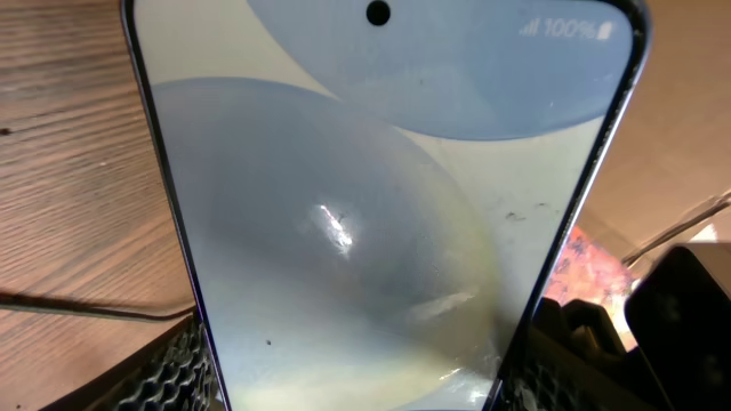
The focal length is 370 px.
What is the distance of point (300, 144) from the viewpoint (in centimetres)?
6.2

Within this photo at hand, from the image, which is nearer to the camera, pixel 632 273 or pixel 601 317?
pixel 601 317

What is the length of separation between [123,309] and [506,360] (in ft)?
0.733

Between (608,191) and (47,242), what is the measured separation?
0.889m

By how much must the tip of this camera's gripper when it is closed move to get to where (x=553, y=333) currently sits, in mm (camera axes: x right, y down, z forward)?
(75, 17, 51)

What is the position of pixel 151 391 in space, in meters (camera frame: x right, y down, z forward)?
(-0.038, 0.033, 0.065)

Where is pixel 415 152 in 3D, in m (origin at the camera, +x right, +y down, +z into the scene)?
(0.008, -0.009, 0.062)

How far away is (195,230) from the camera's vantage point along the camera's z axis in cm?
7.0

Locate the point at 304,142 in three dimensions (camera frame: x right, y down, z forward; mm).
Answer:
(-10, -11, 62)

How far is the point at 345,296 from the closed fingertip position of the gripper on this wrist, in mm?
24

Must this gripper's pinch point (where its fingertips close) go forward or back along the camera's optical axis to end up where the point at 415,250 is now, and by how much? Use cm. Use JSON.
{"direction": "back", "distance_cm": 2.4}

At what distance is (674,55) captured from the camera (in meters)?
0.613

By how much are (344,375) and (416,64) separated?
0.229ft

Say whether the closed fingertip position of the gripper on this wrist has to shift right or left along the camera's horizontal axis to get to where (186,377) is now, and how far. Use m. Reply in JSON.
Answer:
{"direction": "left", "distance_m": 0.037}

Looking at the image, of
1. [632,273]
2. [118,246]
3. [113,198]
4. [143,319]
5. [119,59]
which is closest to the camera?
[119,59]

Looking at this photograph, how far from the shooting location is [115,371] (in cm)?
6.4

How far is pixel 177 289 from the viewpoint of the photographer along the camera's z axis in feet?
0.835

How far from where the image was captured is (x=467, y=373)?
87 mm

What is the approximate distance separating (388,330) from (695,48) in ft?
2.584

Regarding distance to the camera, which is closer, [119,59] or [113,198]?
[119,59]

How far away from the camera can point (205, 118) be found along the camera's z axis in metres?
0.061

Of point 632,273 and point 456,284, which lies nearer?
point 456,284

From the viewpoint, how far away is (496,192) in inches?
2.57

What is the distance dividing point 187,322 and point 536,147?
0.267 feet

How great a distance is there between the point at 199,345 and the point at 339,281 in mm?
36

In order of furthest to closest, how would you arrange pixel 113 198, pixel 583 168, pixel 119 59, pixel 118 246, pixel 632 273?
pixel 632 273 → pixel 118 246 → pixel 113 198 → pixel 119 59 → pixel 583 168

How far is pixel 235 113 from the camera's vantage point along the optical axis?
60 millimetres
